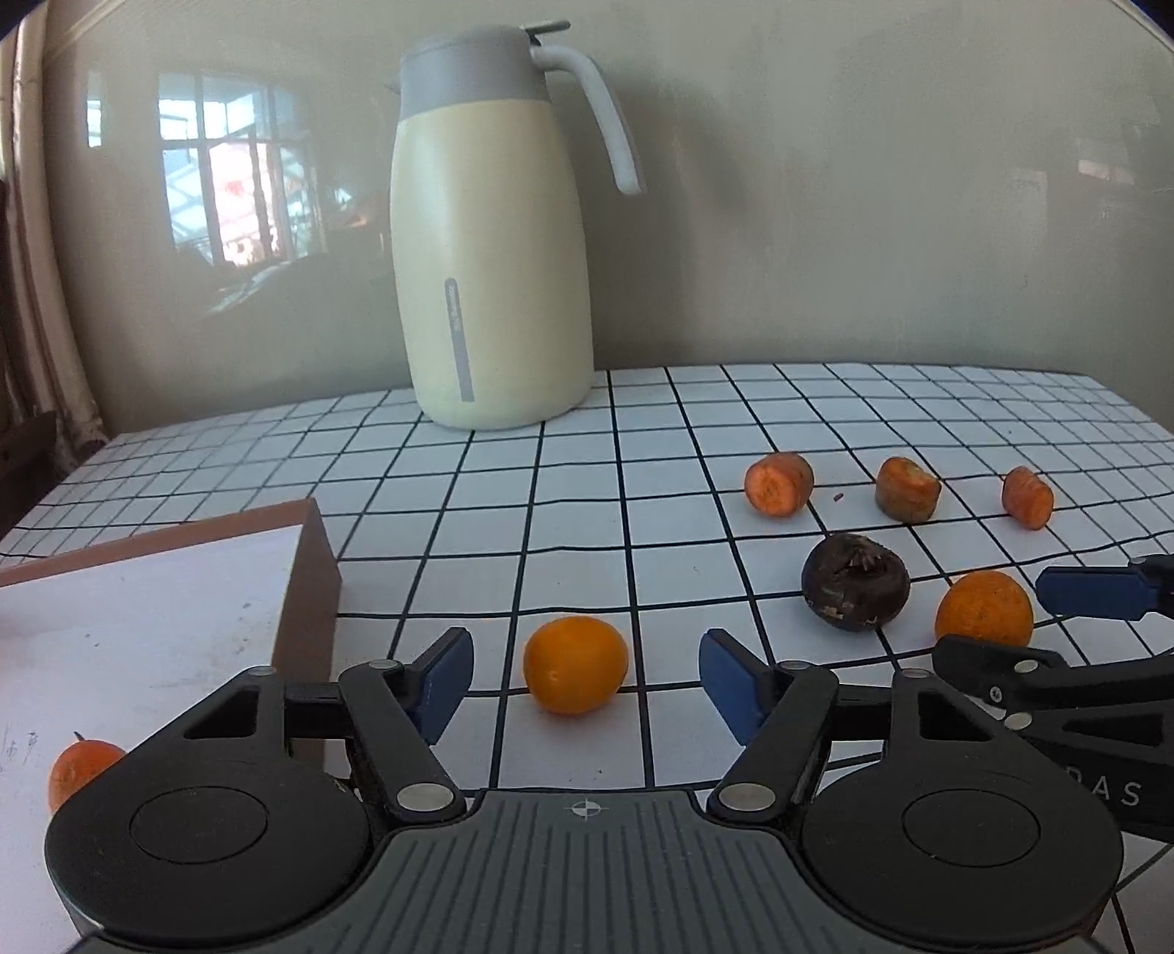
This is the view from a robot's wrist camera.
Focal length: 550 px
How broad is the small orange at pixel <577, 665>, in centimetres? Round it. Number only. 3
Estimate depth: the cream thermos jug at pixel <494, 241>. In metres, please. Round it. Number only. 0.30
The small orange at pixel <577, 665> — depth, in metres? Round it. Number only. 0.16
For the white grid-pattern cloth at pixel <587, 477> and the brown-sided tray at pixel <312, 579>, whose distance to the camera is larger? white grid-pattern cloth
